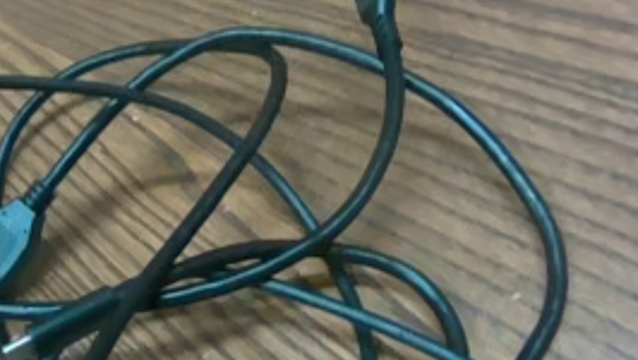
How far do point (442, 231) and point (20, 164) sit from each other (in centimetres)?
14.3

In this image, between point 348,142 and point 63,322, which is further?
point 348,142

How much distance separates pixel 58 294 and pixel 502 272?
124mm

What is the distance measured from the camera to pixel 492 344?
0.198 m

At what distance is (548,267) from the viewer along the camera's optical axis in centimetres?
20.7

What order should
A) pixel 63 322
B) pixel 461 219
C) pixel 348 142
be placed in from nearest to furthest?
pixel 63 322 < pixel 461 219 < pixel 348 142

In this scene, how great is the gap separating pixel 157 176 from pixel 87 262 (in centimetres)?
3.7

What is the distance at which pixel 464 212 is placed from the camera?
0.733 ft

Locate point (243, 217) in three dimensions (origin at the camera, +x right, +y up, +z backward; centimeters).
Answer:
(-2.3, -1.1, -23.2)

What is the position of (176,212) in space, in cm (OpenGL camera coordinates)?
(-4.4, -1.0, -23.8)

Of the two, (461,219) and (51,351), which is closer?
(51,351)

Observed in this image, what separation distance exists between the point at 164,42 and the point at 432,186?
0.113 meters

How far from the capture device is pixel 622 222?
21.6 cm

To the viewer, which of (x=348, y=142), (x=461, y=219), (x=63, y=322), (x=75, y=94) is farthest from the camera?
(x=75, y=94)

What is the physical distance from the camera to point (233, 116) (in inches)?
10.20

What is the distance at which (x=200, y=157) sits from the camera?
25.1cm

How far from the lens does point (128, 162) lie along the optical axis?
254 mm

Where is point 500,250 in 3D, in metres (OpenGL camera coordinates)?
(0.045, -0.019, -0.215)

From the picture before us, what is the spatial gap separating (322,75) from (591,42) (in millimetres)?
77

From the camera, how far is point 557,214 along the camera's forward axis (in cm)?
21.9

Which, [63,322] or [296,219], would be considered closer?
[63,322]

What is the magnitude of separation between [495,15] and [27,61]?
16.8cm

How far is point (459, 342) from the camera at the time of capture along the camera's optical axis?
196 mm
